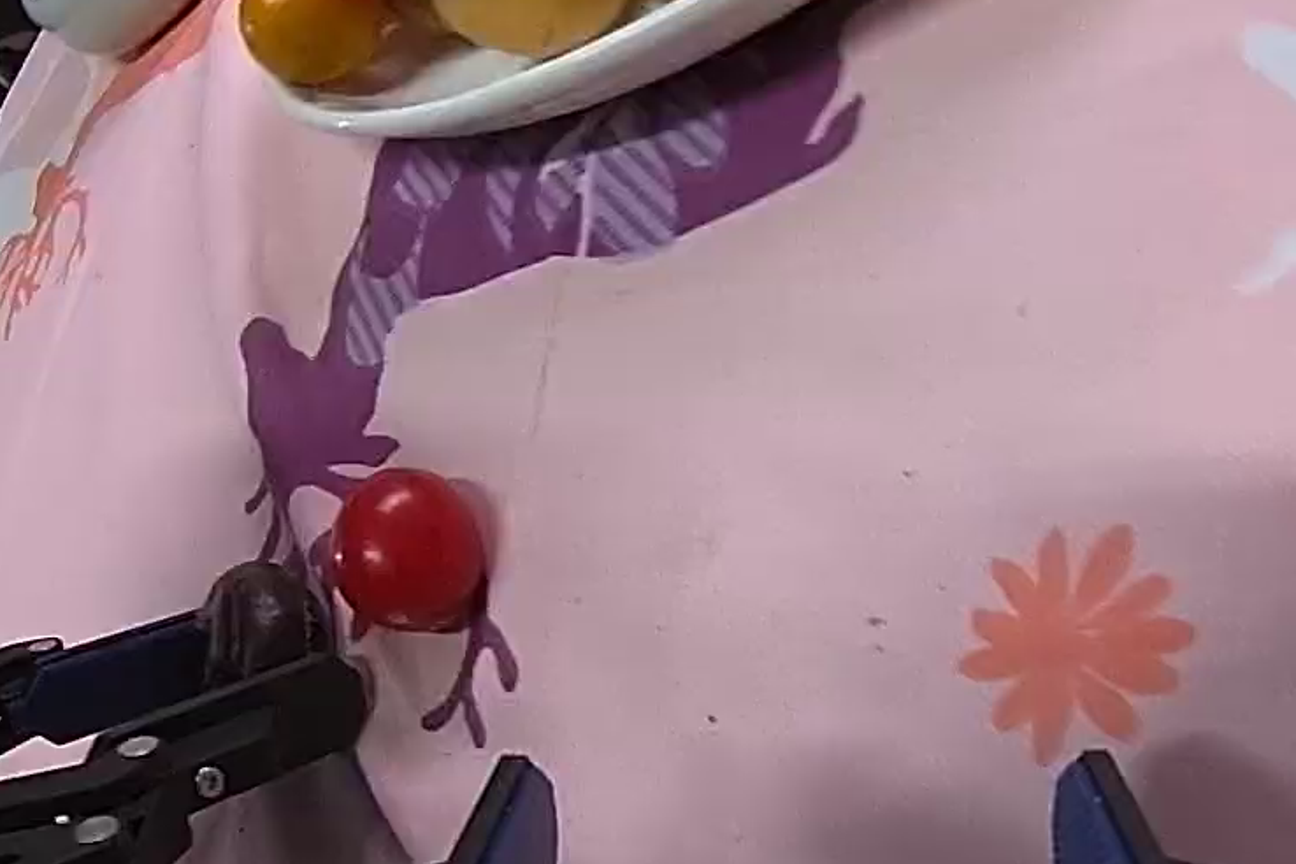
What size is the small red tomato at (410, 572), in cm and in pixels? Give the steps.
Physical size: about 2.9 cm
Edges: (410, 469), (410, 629)
Size in the image = 629 - 469 = 160 px
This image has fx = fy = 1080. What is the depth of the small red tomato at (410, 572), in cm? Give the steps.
Distance = focal length * physical size / size in the image = 1080 * 2.9 / 160 = 19.6 cm
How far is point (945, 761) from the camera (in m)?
0.151
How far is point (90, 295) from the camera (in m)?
0.317
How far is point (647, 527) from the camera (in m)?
0.185
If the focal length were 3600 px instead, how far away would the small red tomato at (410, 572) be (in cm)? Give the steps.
Distance = focal length * physical size / size in the image = 3600 * 2.9 / 160 = 65.2 cm
